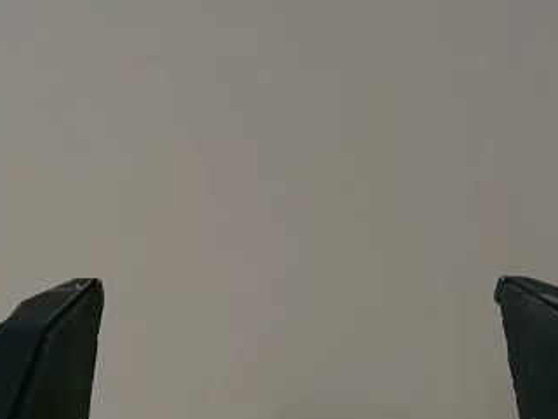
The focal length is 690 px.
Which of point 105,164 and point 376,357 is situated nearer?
point 376,357

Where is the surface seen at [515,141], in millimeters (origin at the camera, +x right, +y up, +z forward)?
(103, 29, 308)

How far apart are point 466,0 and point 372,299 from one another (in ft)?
0.65

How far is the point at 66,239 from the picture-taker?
0.937 feet

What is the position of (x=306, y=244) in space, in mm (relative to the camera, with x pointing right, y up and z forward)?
(11, -14, 277)

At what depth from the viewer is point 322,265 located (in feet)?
0.89

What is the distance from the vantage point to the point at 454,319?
25.1 cm

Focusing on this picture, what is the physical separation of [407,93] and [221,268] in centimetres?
13.0

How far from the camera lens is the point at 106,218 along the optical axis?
29.2 centimetres

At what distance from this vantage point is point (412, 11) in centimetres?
37.6

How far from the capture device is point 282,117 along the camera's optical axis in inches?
12.88

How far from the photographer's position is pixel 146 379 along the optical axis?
0.24 meters

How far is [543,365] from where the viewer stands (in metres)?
0.10

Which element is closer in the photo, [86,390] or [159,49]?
[86,390]

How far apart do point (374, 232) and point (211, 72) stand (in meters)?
0.13

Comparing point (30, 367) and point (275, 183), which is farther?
point (275, 183)

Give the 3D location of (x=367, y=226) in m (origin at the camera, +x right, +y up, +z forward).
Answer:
(0.036, -0.007, 0.281)

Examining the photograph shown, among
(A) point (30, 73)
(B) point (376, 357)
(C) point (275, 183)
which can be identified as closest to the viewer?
(B) point (376, 357)

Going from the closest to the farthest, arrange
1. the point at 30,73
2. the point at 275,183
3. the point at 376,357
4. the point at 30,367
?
the point at 30,367
the point at 376,357
the point at 275,183
the point at 30,73

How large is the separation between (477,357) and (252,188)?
117mm

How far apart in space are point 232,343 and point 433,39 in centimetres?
19.9

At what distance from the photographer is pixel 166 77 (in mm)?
352

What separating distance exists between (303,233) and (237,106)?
0.09 metres
